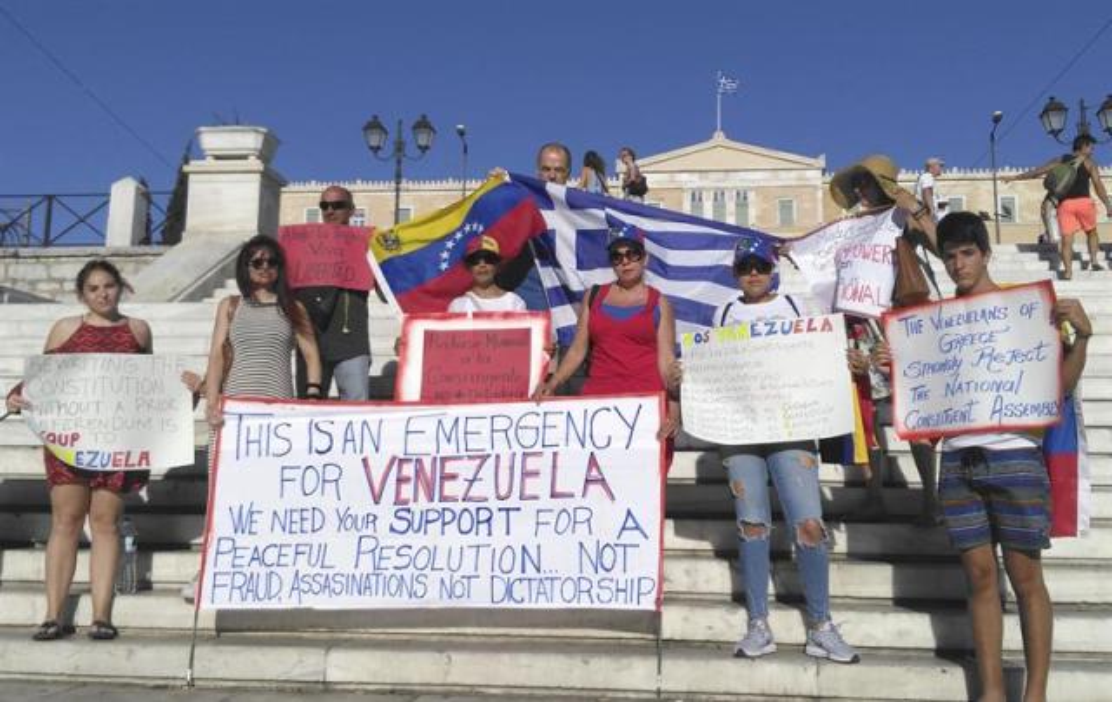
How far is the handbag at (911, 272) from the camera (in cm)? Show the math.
Edges: (905, 236), (905, 307)
Physical size: about 37.9 cm
Size in pixels = 307 - 236 = 71 px
Focal length: about 940 px
Distance from the camera = focal length * physical size / size in pixels = 940 * 37.9 / 71 = 501.8 cm
